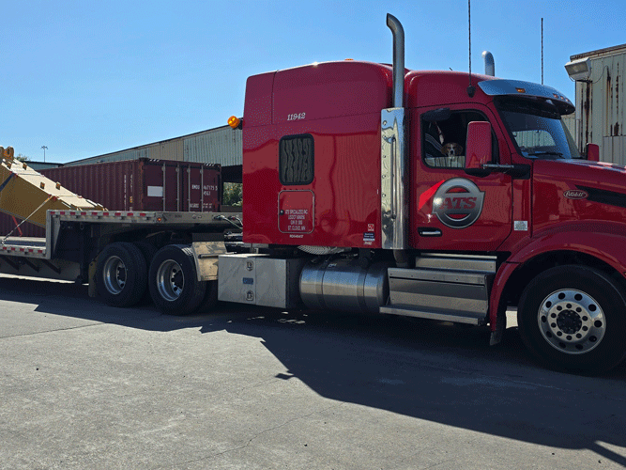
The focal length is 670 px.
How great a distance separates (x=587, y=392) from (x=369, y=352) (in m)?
2.28

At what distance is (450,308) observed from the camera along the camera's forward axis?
278 inches

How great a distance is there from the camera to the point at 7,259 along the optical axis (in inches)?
509

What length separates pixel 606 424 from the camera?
478 centimetres

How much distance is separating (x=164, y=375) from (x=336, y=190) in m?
3.12

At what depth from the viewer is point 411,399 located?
536 centimetres

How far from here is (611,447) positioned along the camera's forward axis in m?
4.30

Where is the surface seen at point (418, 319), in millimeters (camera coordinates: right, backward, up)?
(1438, -9241, -1150)

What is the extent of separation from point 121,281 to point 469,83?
6.52 m

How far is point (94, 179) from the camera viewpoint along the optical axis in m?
16.7

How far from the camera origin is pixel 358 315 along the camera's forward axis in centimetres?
997

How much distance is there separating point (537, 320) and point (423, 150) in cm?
217

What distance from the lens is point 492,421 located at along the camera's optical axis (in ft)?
15.7

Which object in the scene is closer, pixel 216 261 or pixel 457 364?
pixel 457 364

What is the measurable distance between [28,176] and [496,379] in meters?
10.2

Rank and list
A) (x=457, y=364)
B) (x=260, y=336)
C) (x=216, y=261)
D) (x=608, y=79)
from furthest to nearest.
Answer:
(x=608, y=79), (x=216, y=261), (x=260, y=336), (x=457, y=364)

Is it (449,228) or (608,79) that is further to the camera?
(608,79)

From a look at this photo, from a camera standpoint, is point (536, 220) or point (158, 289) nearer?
point (536, 220)

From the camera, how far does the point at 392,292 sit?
7.54 meters

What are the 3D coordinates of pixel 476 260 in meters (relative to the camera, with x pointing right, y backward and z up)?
(1.70, -7.04, -0.27)

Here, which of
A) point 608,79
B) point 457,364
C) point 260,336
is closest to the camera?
point 457,364

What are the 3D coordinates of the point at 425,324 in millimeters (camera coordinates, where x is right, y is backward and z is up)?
(1505, -9032, -1199)

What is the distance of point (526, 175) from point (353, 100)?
2.22m
